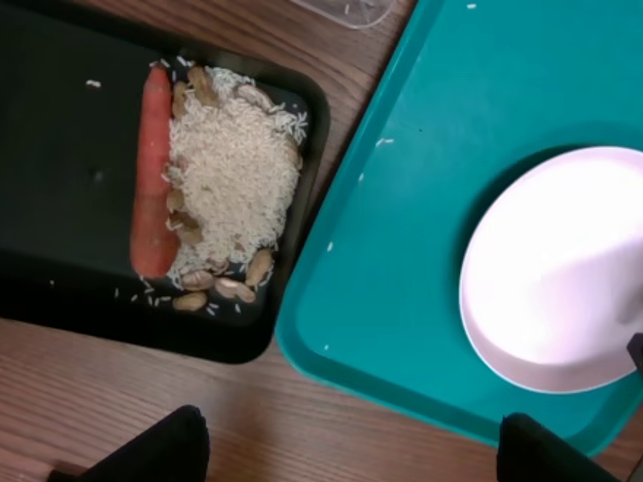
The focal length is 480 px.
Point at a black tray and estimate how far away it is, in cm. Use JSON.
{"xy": [10, 139], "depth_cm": 29.0}
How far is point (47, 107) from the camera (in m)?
0.286
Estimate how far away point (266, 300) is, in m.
0.337
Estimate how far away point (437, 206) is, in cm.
33.2
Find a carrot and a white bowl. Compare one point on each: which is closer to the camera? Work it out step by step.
Carrot: pixel (154, 240), depth ≈ 29.0 cm
White bowl: pixel (585, 257), depth ≈ 35.2 cm
Comparison: 29.0 < 35.2
Answer: carrot
